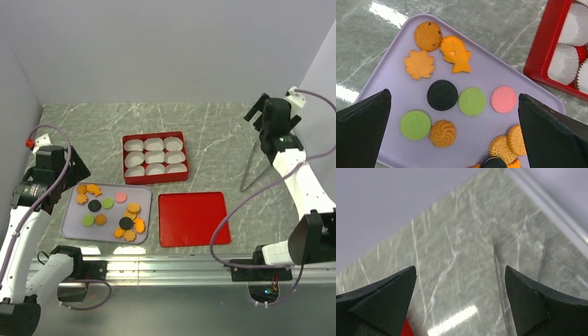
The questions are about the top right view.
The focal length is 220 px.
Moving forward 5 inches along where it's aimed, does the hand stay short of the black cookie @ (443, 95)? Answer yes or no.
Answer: no
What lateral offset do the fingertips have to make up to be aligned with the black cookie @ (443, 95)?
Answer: 2.3 centimeters left
